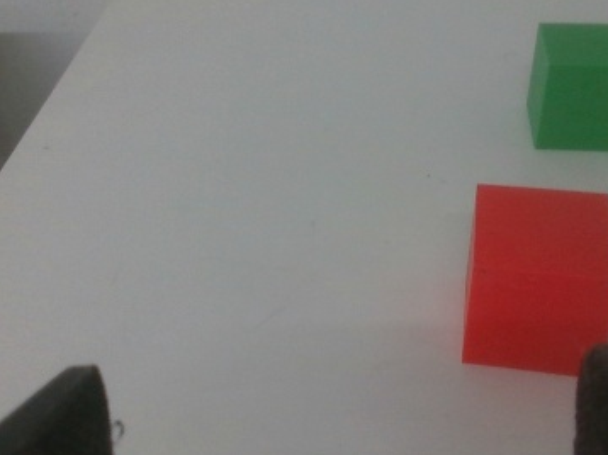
Were both items moved onto the same ray from the camera without changing their distances, which would be the occluded one, the green cube @ [591, 85] or the red cube @ [544, 280]?
Answer: The green cube.
Would `dist(the green cube @ [591, 85]) < dist(the red cube @ [544, 280])` evaluate to true, with dist measured from the camera?
Answer: No.
